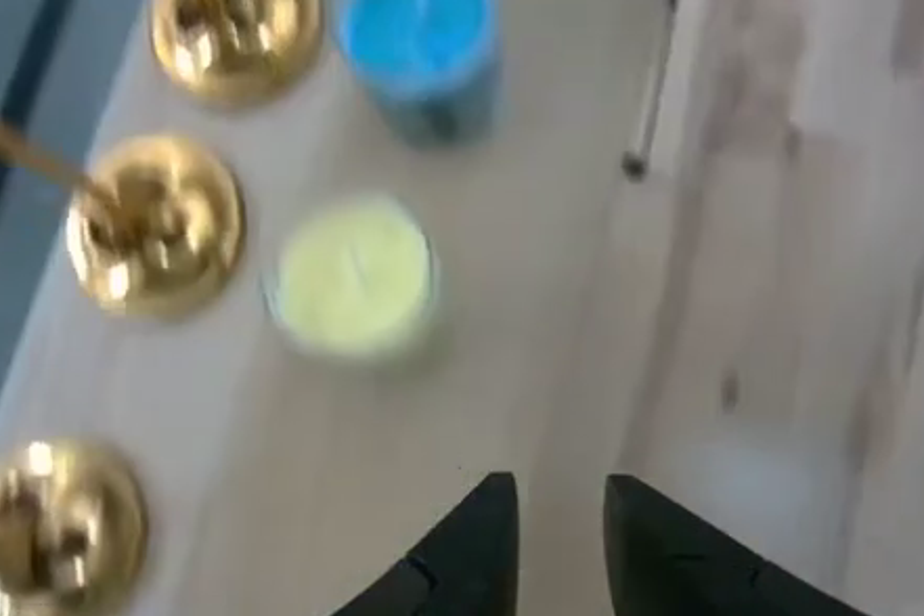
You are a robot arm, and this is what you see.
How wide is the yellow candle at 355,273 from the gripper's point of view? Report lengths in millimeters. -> ~50 mm
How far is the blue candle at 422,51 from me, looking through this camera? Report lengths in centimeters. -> ~20.9 cm
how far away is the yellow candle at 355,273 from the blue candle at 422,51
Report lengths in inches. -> ~2.9 in
